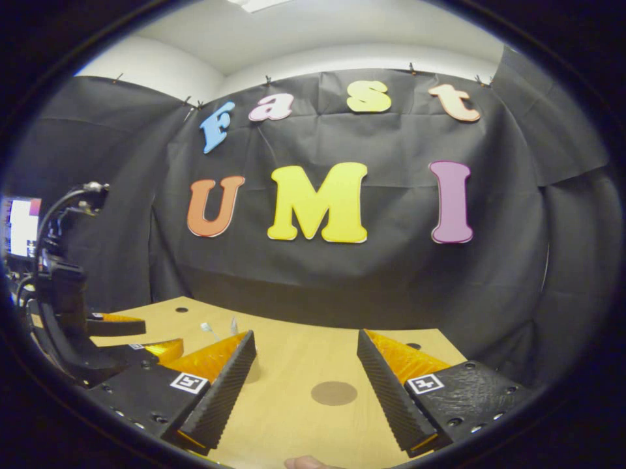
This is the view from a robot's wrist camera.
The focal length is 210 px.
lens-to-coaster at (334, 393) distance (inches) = 11.8
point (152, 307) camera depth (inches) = 24.7
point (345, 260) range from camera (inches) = 26.3
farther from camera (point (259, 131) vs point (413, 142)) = point (259, 131)
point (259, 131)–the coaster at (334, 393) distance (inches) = 44.7
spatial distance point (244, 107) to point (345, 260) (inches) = 43.5
